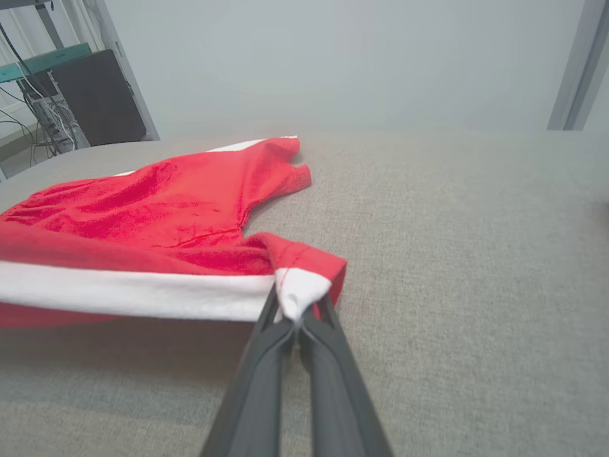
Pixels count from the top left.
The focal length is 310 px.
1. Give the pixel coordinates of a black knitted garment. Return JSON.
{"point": null}
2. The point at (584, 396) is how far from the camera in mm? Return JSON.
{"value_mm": 140}
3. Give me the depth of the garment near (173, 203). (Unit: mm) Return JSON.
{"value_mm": 279}
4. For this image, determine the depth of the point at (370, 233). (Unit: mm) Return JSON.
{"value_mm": 245}
